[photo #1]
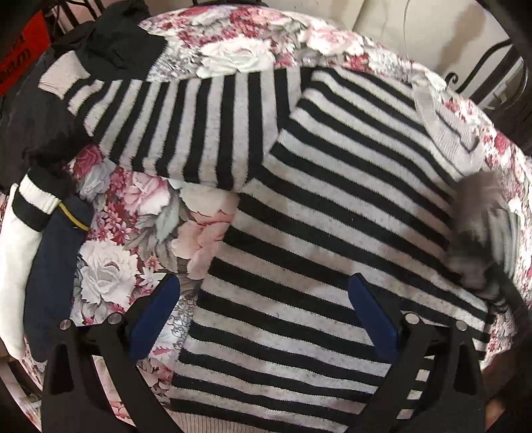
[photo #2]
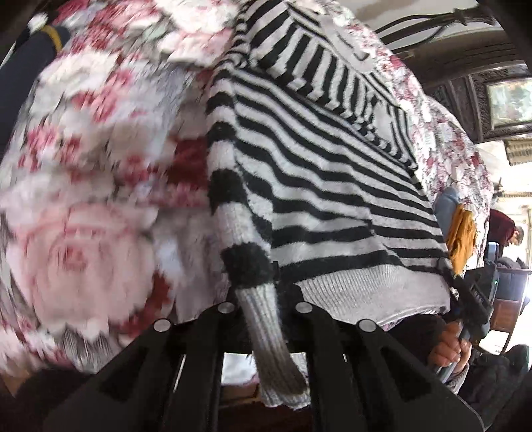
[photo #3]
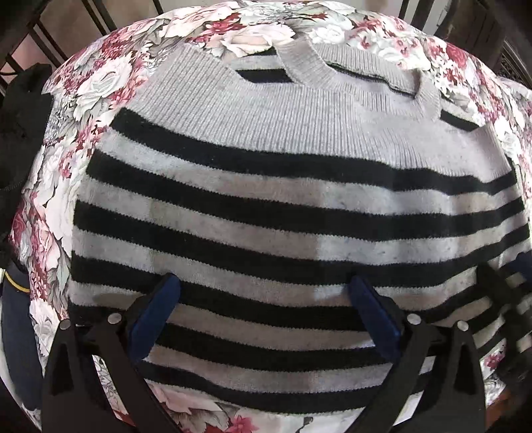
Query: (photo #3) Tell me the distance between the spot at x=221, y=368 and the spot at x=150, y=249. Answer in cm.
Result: 8.4 cm.
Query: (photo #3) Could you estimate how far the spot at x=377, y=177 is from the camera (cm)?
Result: 11.0 cm.
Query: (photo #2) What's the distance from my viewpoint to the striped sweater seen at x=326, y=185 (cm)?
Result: 20.0 cm.
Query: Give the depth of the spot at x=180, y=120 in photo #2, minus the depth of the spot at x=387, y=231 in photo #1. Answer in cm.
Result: -2.3 cm.
